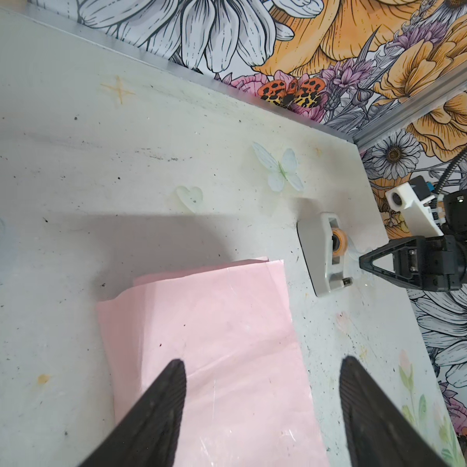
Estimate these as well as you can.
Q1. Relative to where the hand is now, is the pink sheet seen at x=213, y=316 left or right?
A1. left

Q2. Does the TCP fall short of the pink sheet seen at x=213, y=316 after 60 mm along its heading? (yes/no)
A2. yes

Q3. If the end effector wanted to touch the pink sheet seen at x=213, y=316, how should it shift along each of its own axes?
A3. 37 mm to the left, then 57 mm down, then 85 mm forward

